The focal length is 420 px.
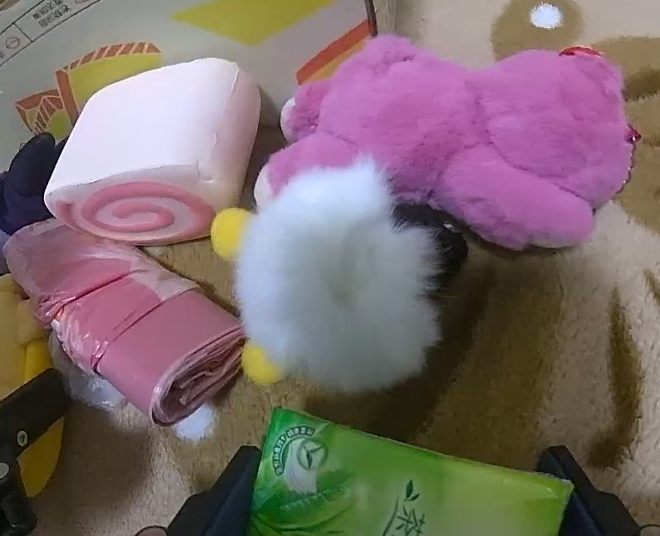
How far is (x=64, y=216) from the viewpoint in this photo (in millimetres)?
139

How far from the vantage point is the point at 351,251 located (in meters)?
0.096

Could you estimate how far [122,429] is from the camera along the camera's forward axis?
13.7cm

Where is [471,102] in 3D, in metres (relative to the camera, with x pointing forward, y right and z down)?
(0.105, 0.036, -0.047)

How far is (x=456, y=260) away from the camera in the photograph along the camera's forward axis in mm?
122

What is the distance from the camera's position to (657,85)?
0.140 m

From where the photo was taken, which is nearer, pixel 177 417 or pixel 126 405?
pixel 177 417

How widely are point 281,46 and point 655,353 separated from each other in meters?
0.160

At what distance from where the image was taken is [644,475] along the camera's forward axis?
3.35 inches

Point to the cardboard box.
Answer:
[166, 3]

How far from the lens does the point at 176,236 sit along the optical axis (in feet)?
0.501

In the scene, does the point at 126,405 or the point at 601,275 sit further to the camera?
the point at 126,405

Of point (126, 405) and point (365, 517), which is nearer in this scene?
point (365, 517)

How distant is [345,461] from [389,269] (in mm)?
45

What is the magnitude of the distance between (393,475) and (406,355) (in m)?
0.029

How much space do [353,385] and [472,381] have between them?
0.120ft

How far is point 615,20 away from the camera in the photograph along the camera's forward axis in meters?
0.169

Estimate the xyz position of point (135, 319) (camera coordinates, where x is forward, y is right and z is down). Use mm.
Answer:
(119, -60, 13)
